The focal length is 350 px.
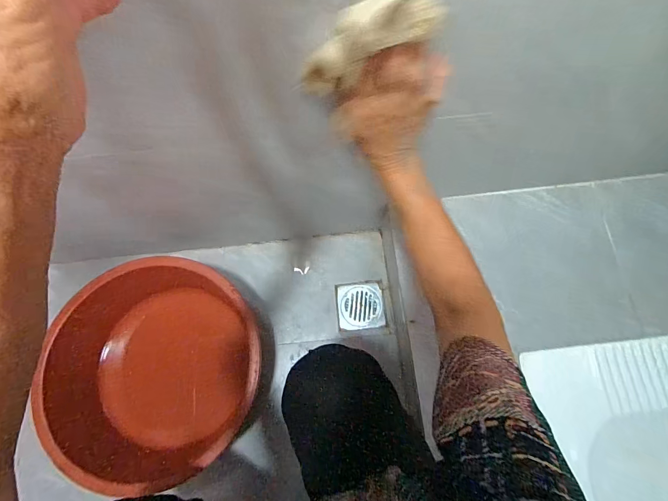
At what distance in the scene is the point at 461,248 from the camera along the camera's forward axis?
1.208 ft

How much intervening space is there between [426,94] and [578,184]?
1.595ft

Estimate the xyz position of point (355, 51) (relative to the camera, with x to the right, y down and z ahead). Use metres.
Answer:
(0.017, -0.162, 0.283)

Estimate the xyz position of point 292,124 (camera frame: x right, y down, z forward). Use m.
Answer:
(-0.050, -0.151, 0.416)

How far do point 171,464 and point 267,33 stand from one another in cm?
71.8

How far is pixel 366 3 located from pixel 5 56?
228 millimetres

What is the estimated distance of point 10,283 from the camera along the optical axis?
168 mm

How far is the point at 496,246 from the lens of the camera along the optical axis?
69.3 centimetres

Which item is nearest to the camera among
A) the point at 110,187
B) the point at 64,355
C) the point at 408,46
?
the point at 408,46

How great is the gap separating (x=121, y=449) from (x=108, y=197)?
507mm

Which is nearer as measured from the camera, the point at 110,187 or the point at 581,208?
the point at 581,208

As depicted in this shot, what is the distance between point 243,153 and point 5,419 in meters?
0.379

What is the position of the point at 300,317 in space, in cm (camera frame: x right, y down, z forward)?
(-7.4, 14.5, 75.7)

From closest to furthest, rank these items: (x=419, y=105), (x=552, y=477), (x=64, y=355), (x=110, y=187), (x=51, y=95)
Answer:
(x=51, y=95) < (x=552, y=477) < (x=419, y=105) < (x=64, y=355) < (x=110, y=187)

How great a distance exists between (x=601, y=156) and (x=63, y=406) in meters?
1.055

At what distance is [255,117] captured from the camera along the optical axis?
40.2 centimetres

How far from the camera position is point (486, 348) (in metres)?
0.306

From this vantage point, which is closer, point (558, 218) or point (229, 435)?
point (229, 435)

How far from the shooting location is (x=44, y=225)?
17.6cm

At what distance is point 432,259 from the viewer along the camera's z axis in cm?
36.8

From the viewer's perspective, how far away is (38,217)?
0.170 metres

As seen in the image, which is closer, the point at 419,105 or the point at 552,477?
the point at 552,477

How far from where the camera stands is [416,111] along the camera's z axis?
0.354 meters
